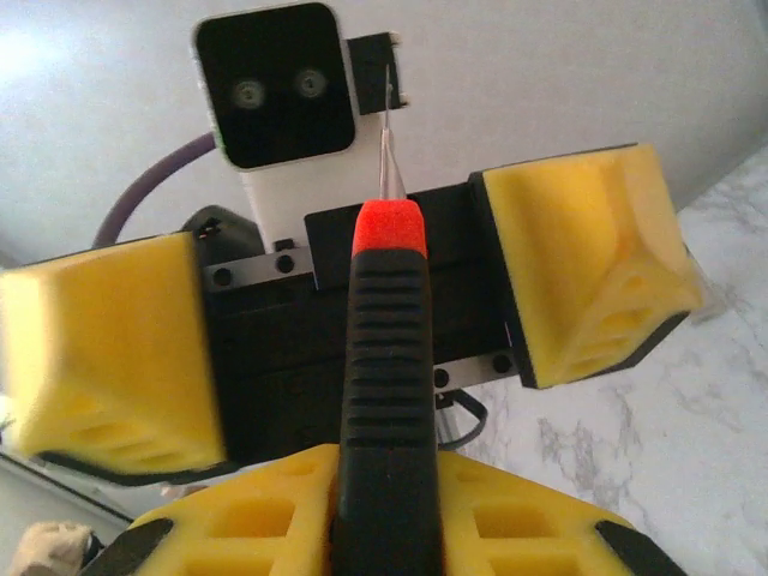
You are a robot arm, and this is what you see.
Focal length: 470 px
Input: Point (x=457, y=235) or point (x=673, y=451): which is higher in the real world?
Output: It's point (x=457, y=235).
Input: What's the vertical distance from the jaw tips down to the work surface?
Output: The drop is 41.3 cm.
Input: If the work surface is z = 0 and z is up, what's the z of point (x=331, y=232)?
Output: Its height is 43.9 cm.
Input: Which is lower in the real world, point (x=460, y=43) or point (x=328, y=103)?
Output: It's point (x=460, y=43).
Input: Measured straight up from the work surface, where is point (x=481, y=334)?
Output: It's 38.9 cm up.
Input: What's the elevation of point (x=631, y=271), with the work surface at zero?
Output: Its height is 41.5 cm.
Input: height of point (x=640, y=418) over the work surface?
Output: Its height is 0.0 cm.
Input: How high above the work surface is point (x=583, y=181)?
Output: Its height is 42.8 cm.
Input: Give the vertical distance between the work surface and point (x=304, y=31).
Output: Its height is 48.2 cm.
